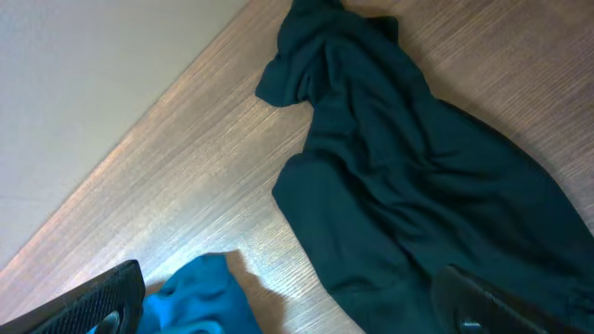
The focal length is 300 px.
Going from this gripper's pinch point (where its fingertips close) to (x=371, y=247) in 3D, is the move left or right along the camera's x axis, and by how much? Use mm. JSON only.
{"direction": "right", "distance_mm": 77}

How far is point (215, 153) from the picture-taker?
1.432 feet

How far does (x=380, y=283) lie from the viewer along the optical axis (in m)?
0.291

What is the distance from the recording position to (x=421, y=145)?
301mm

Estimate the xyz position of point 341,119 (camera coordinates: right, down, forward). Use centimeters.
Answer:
(5.3, -5.3, 33.9)

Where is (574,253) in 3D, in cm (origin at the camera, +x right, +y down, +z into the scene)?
(23.5, 7.3, 25.0)

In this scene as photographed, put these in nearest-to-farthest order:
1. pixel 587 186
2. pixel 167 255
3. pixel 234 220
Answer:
pixel 587 186 < pixel 234 220 < pixel 167 255

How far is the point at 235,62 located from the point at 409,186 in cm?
30.9

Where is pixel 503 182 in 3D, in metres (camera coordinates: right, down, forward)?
(0.192, 0.015, 0.274)

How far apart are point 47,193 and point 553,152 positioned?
0.722 meters

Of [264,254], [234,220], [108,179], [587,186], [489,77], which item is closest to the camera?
[587,186]

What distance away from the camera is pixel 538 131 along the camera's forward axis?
0.936ft

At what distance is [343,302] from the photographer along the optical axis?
12.31 inches

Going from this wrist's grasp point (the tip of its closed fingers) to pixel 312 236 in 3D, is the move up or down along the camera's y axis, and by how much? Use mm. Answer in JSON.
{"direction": "down", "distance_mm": 43}

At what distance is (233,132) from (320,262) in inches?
8.55

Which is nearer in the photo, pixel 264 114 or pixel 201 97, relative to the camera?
pixel 264 114

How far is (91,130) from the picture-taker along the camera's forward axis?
47.7 cm

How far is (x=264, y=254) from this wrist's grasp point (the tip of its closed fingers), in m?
0.296

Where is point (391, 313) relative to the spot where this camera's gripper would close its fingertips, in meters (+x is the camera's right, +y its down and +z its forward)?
(0.091, 0.103, 0.186)

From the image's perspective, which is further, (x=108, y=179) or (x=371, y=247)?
(x=108, y=179)

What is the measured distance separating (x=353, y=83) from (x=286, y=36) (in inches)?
4.65

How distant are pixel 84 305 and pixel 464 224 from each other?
0.937ft

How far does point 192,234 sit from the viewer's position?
42.9cm

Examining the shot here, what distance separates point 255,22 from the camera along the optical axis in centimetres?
44.8

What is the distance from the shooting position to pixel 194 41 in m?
0.461

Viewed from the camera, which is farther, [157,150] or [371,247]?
[157,150]

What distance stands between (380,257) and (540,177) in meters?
0.160
